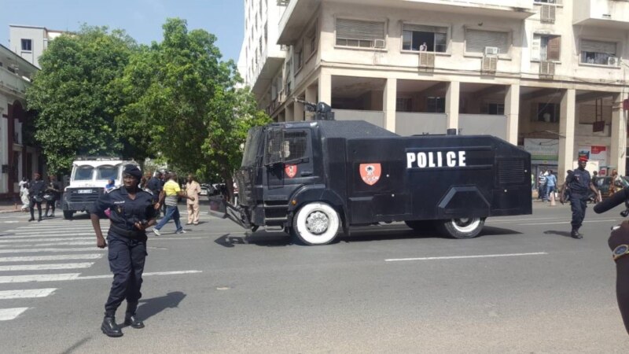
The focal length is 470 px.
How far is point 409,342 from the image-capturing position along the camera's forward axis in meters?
4.44

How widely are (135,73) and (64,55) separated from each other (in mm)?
5205

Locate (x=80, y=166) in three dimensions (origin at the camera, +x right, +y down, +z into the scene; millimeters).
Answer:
(-9064, -411, 18078)

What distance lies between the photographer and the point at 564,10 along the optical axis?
24.7 metres

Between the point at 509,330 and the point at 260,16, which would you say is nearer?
the point at 509,330

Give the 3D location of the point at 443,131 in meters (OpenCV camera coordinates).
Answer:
(6.34, -2.22, 22.86)

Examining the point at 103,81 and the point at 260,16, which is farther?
the point at 260,16

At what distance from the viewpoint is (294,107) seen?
27.4 m

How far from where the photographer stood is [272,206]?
378 inches

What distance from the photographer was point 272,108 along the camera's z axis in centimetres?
3531

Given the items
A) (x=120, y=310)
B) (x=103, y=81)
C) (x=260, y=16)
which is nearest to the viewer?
(x=120, y=310)

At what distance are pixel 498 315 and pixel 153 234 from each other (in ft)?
31.3

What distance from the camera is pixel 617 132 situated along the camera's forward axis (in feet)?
83.8

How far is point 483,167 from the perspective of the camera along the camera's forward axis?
10.5 metres

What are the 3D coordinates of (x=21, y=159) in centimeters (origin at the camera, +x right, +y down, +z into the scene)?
(-1812, -109, 2886)

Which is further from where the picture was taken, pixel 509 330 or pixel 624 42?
pixel 624 42

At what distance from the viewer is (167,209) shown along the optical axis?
12625 mm

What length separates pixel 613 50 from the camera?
25594 millimetres

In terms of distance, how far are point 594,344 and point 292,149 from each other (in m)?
6.50

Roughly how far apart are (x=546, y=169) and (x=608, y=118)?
5708 millimetres

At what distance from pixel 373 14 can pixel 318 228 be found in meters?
14.9

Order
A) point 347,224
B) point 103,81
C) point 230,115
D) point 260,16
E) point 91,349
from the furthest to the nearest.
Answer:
point 260,16 → point 103,81 → point 230,115 → point 347,224 → point 91,349

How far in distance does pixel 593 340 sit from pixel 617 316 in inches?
37.4
